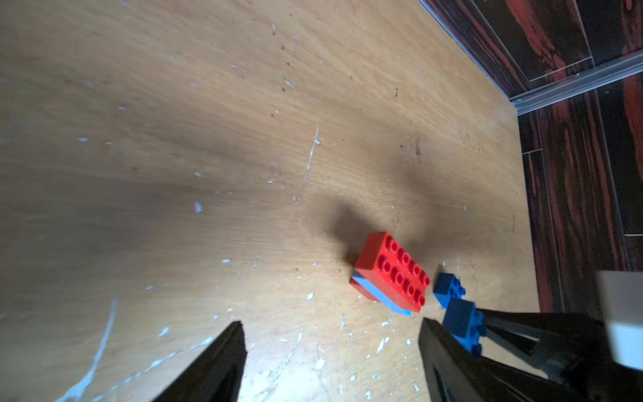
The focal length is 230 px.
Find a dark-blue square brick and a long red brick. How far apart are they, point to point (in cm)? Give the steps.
Dark-blue square brick: pixel (462, 324), depth ≈ 19.1 cm
Long red brick: pixel (393, 271), depth ≈ 17.0 cm
Difference across the image ≈ 8.0 cm
Depth difference = 19.1 − 17.0 = 2.1 cm
Straight-line distance = √(difference across the image² + depth difference²) = √(8.0² + 2.1²) = 8.3 cm
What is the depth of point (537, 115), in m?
0.636
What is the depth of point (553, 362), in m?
0.161
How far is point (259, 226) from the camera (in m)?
0.173
